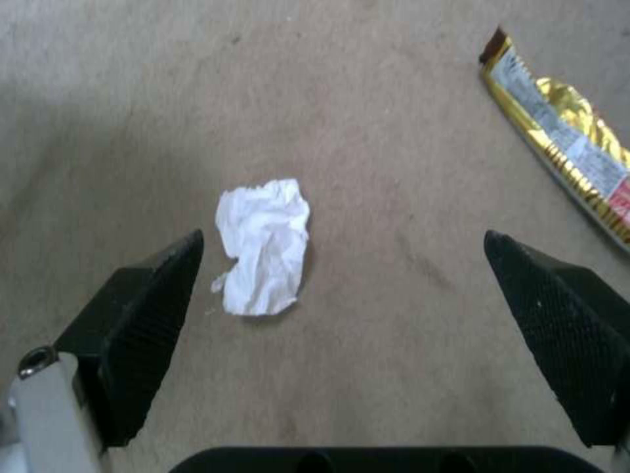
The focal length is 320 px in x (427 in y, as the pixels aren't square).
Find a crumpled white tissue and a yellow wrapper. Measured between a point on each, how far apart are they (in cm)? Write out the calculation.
Crumpled white tissue: pixel (264, 246), depth ≈ 26.4 cm
Yellow wrapper: pixel (564, 142), depth ≈ 29.9 cm
Gap in the image plane ≈ 28.6 cm
Depth gap = 29.9 - 26.4 = 3.5 cm
Distance = sqrt(gap in the image plane^2 + depth gap^2) = sqrt(28.6^2 + 3.5^2) = 28.8 cm
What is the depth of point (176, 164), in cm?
32.3
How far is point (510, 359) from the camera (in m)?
0.27
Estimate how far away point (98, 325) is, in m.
0.07
